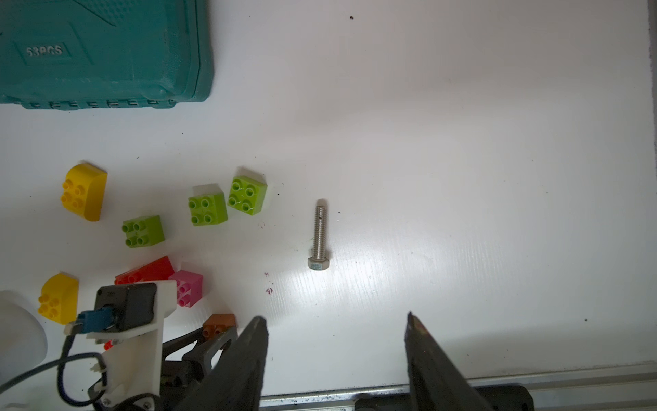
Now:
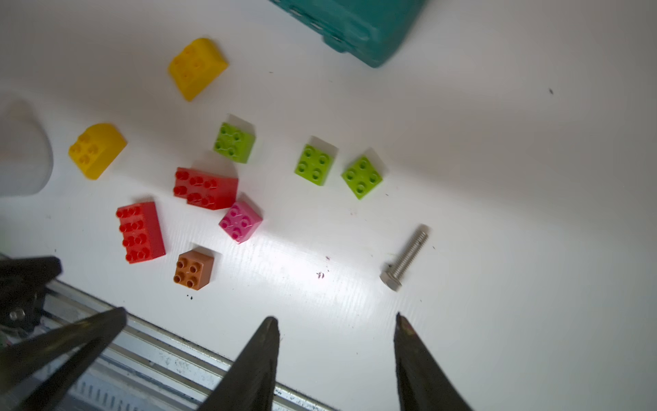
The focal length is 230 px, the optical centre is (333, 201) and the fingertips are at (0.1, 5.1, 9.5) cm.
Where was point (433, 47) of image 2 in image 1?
[238, 50]
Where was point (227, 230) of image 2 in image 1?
[179, 303]
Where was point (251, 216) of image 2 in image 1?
[190, 280]
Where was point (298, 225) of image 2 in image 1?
[231, 261]
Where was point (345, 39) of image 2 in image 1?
[156, 100]
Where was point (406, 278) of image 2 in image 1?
[331, 251]
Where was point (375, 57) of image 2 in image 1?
[191, 95]
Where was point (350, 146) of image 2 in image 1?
[225, 175]
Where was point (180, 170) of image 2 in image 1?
[118, 278]
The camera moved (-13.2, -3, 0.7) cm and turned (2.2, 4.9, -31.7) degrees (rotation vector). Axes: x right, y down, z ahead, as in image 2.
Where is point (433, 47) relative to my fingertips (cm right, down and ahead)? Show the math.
Match in image 1: (238, 50)
Lens distortion: small
Corrected for the turn = (238, 50) rotated by (-2.2, -4.9, 31.7) degrees = (311, 27)
Parallax in x = 311 − 433 = -122 px
Pixels from centre = 311 − 333 = -22 px
Depth = (focal length × move right − pixels from centre × move ahead) / parallax = (230 × (-13.2) − (-22) × 0.7) / (-122) = (-3036 − (-15.4)) / (-122) = -3020.6 / (-122) = 24.8 cm
Right of the camera ≈ 10.7 cm
Down from the camera ≈ -15.5 cm
From the fingertips = (right, down, depth) − fingertips = (10.7, -15.5, 24.8) − (0.1, 5.1, 9.5) = (10.6, -20.6, 15.3) cm
Between the fingers? no
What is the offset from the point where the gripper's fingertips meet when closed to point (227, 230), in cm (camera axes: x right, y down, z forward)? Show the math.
Match in image 1: (179, 303)
Lens distortion: small
Corrected for the turn = (179, 303) rotated by (-2.2, -4.9, 31.7) degrees = (111, 210)
Parallax in x = 111 − 227 = -116 px
Pixels from centre = 111 − 333 = -222 px
Depth = (focal length × move right − pixels from centre × move ahead) / parallax = (230 × (-13.2) − (-222) × 0.7) / (-116) = (-3036 − (-155.4)) / (-116) = -2880.6 / (-116) = 24.8 cm
Right of the camera ≈ -11.5 cm
Down from the camera ≈ 2.9 cm
From the fingertips = (right, down, depth) − fingertips = (-11.5, 2.9, 24.8) − (0.1, 5.1, 9.5) = (-11.6, -2.2, 15.3) cm
Between the fingers? no
